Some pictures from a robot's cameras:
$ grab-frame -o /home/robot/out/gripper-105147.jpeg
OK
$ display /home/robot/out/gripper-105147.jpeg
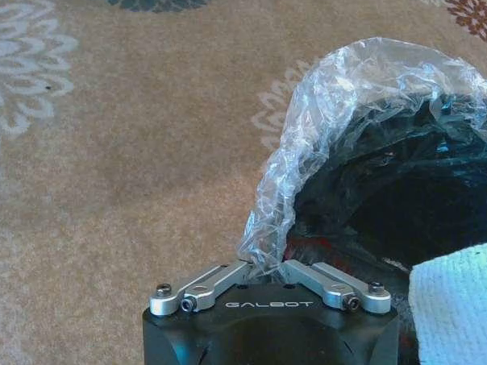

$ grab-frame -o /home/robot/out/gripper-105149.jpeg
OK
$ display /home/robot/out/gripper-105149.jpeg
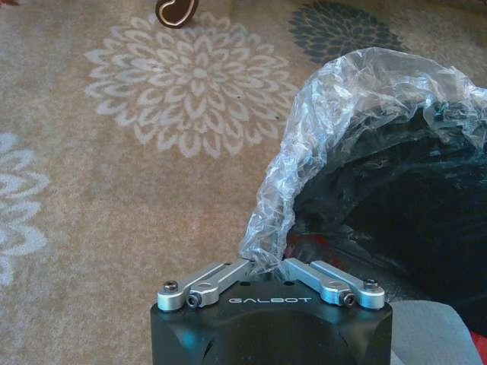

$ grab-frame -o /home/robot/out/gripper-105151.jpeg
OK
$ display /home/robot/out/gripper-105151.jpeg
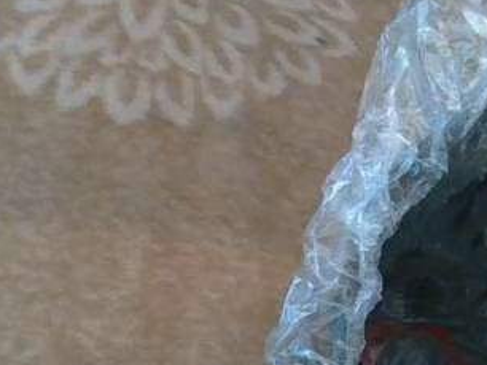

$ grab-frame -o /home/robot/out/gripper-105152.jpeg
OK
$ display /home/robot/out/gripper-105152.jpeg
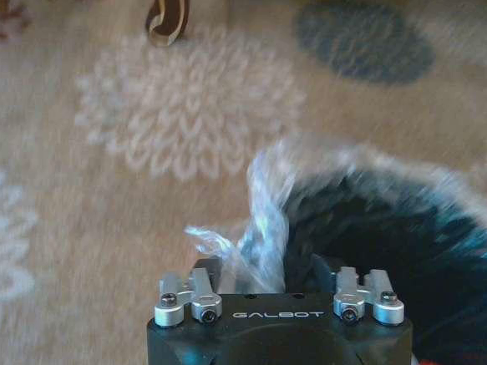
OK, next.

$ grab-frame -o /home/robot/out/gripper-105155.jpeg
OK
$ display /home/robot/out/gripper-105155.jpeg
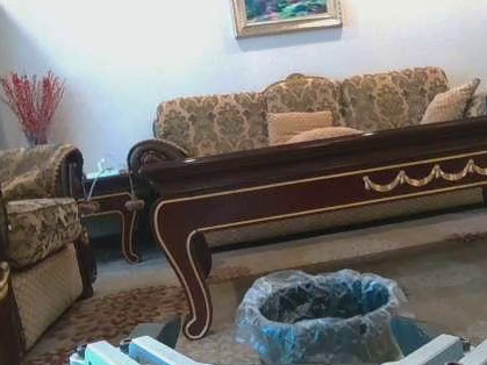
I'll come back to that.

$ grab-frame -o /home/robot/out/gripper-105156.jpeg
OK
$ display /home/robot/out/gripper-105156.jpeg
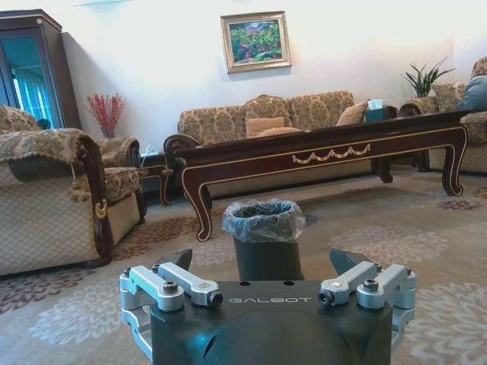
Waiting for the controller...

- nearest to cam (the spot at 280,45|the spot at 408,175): the spot at 408,175
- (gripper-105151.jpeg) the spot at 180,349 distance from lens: 45.8 centimetres
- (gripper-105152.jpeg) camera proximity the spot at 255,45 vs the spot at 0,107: the spot at 0,107
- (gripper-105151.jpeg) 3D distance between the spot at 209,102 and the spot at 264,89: 5.6 centimetres
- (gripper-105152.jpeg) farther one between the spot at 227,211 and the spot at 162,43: the spot at 162,43
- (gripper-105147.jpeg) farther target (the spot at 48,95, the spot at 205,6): the spot at 205,6
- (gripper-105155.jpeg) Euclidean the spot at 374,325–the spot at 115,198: 217.5 centimetres
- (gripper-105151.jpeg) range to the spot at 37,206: 49.5 centimetres
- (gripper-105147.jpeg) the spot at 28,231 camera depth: 40.7 centimetres
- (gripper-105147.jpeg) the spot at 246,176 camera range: 51.8 centimetres
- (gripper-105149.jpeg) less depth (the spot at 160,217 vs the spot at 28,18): the spot at 160,217
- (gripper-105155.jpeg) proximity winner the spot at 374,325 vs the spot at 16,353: the spot at 374,325
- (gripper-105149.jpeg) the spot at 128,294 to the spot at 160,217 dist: 12.4 centimetres
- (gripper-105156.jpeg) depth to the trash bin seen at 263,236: 93.2 centimetres
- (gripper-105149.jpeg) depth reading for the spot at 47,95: 54.4 centimetres
